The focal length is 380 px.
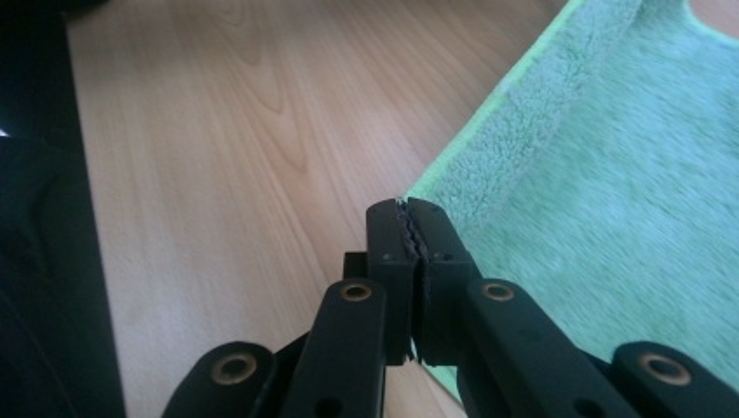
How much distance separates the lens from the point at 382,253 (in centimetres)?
8.2

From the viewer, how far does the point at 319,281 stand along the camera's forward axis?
16.3 centimetres

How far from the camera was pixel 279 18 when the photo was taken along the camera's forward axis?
0.776ft

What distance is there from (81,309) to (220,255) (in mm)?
62

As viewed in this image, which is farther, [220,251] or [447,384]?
[220,251]

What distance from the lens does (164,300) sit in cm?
16.2

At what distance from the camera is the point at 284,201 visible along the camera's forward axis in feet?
0.59

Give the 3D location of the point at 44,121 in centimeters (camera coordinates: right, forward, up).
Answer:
(-18.1, 21.0, 4.9)

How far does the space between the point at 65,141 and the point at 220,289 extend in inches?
5.07

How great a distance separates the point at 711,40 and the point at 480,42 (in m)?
0.13

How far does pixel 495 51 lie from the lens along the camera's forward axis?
0.714ft

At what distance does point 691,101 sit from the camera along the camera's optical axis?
198mm

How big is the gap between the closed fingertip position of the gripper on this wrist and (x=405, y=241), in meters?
0.02

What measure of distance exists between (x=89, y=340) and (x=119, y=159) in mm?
90

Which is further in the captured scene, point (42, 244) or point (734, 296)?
point (42, 244)

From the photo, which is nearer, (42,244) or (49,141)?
(42,244)

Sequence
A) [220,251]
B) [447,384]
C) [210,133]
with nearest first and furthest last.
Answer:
[447,384] → [220,251] → [210,133]

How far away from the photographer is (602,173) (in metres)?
0.18

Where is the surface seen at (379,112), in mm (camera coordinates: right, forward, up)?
(5, 201, 51)

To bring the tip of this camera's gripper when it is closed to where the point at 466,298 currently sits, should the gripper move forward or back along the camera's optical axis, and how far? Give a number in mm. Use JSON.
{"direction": "back", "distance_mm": 41}

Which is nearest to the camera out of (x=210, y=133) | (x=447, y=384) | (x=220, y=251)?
(x=447, y=384)

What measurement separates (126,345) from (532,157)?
0.657 ft

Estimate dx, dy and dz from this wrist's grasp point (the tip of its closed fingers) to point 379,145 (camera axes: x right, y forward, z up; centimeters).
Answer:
(-0.4, 7.9, 3.8)

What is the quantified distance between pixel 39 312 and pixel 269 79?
154 millimetres

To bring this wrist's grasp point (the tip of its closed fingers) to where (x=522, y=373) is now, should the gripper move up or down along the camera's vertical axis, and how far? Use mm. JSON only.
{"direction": "down", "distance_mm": 16}

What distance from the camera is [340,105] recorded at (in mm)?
204

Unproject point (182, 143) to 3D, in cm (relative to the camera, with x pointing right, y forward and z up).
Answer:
(-9.8, 19.7, 3.4)
